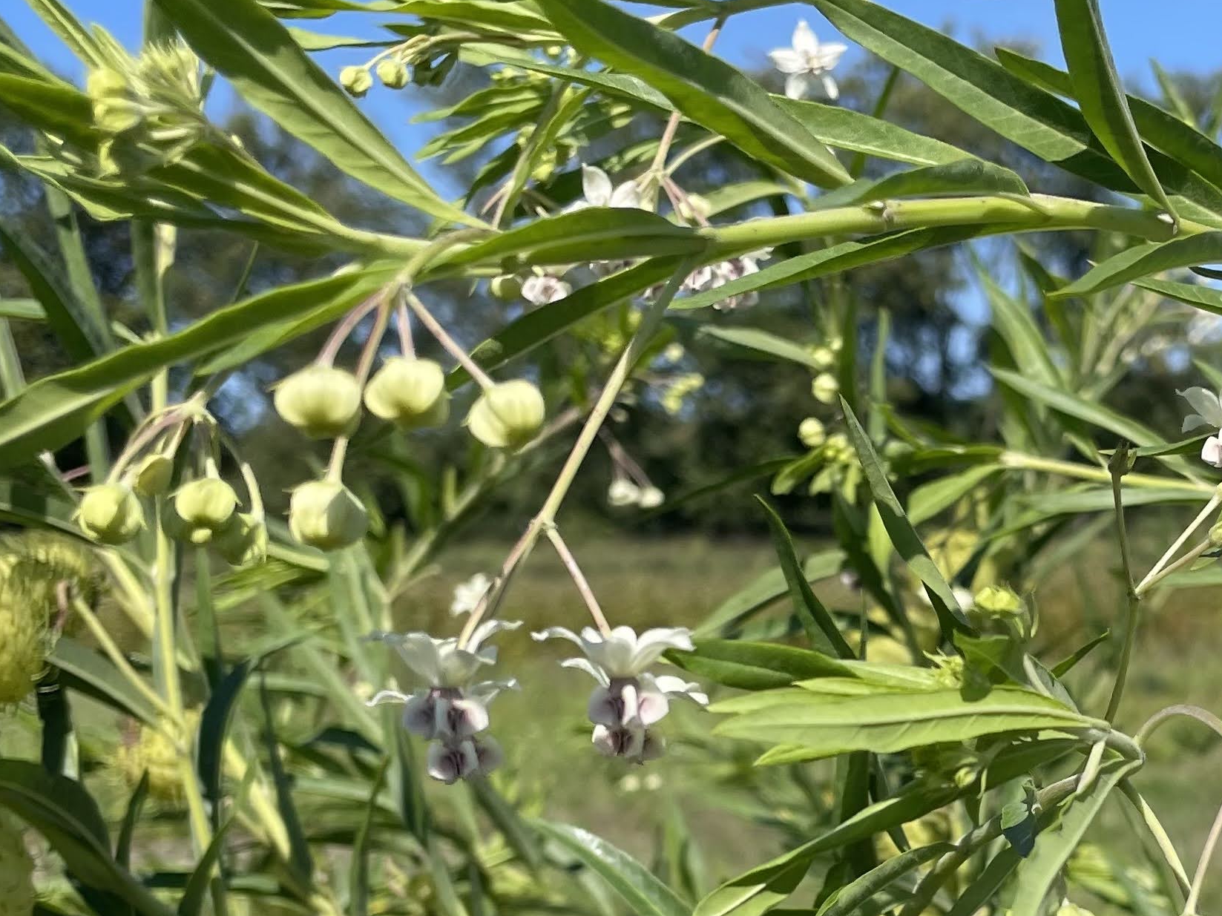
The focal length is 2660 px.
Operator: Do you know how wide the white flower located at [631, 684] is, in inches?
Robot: Just about 0.9 inches.
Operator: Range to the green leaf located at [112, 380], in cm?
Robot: Approximately 39.2 centimetres.
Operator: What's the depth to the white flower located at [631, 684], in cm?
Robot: The white flower located at [631, 684] sits about 45.9 centimetres away.
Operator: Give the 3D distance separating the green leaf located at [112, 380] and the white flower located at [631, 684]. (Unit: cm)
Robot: Estimated: 10.5 centimetres.
